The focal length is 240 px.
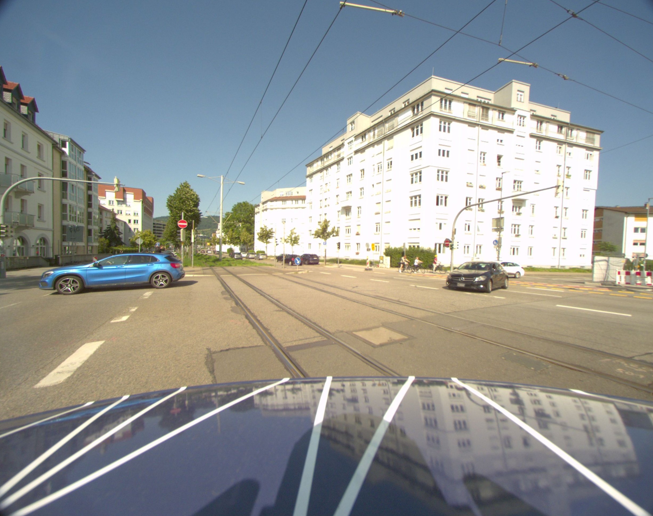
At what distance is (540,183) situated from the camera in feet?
104

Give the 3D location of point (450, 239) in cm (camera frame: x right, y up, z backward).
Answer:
(1455, 216, -2811)

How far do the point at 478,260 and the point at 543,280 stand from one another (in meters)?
5.99

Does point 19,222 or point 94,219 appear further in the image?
point 94,219

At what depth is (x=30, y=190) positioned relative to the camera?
77.6ft

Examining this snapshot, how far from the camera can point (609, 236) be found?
57720 millimetres

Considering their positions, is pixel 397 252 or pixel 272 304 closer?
pixel 272 304

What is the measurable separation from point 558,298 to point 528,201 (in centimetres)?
2757

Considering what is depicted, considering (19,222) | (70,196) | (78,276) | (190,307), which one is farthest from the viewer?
(70,196)

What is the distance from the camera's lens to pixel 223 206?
35.2 m

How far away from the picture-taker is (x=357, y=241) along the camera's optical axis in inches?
1496

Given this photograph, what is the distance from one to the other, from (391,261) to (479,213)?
1190 cm

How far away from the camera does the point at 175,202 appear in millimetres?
29092

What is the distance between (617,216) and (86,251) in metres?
108

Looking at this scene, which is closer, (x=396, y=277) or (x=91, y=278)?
(x=91, y=278)

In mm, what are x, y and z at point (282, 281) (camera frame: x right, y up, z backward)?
(-2404, -1313, -13466)

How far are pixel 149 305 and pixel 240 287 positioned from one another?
3924 mm

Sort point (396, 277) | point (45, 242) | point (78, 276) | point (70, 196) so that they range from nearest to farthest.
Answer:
point (78, 276) < point (396, 277) < point (45, 242) < point (70, 196)

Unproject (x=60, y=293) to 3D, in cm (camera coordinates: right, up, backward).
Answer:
(-933, -122, -870)

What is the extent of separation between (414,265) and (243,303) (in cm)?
1930

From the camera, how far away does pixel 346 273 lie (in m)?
21.2

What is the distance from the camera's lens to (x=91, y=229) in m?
39.8

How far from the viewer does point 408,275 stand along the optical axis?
75.0ft
